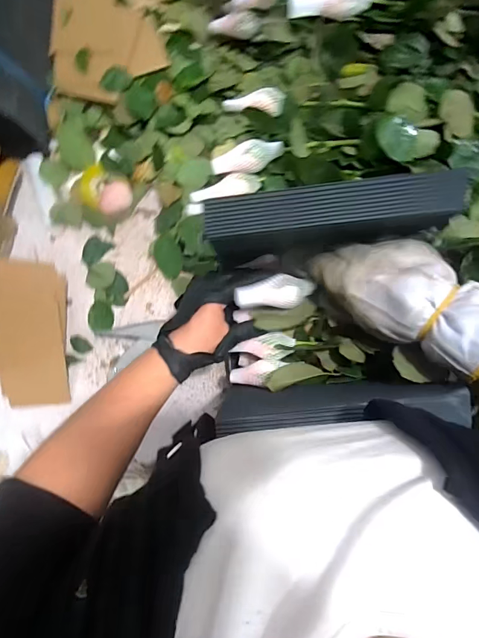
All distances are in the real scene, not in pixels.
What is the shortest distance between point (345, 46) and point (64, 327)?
0.498 metres

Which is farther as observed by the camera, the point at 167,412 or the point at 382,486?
the point at 167,412

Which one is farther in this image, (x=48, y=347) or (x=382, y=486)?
(x=48, y=347)

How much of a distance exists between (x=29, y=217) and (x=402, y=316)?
1.606ft

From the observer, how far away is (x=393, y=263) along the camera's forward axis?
330 mm

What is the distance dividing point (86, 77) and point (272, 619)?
23.74 inches

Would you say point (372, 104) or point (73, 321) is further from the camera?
point (73, 321)

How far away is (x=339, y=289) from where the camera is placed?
1.165 ft

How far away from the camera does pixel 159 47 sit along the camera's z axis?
0.512 metres

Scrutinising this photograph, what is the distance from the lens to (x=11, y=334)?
49.3cm

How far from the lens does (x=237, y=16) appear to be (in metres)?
0.469

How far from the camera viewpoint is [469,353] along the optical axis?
0.962ft

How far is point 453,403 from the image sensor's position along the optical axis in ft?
1.035

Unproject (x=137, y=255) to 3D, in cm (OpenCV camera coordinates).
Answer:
(-13.9, -8.6, 51.8)

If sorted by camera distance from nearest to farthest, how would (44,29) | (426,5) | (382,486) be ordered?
(382,486), (426,5), (44,29)

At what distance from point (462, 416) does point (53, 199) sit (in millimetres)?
537

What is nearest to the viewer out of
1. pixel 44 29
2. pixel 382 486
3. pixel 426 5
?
pixel 382 486

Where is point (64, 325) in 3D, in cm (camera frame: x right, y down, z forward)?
(-23.0, 0.9, 50.1)

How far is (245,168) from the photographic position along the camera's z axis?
0.449 m

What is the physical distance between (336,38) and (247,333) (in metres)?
0.371

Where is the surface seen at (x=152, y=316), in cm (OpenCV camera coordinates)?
(-11.8, -0.3, 51.5)

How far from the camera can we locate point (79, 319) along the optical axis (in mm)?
518

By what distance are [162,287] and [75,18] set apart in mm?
372
